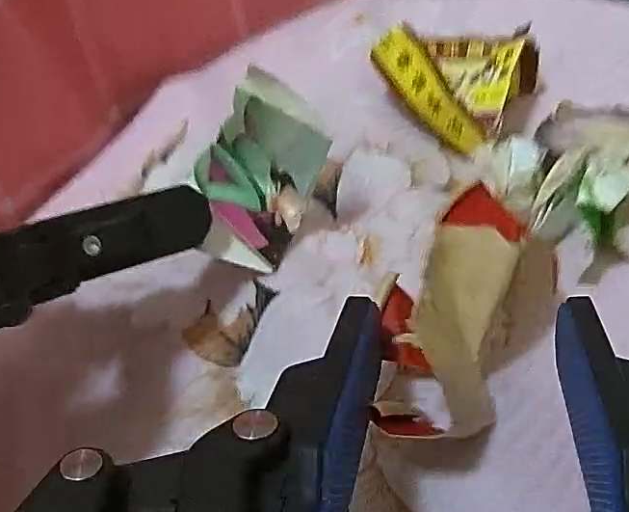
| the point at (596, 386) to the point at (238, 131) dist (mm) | 128 |
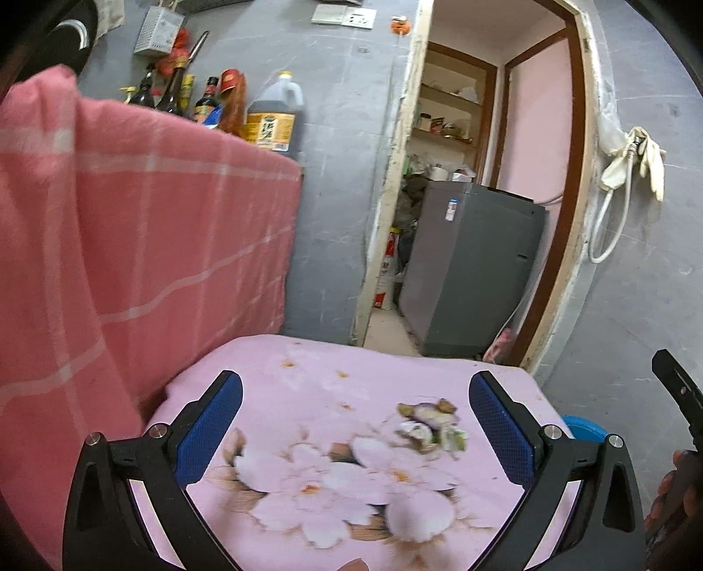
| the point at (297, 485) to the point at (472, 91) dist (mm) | 2396 |
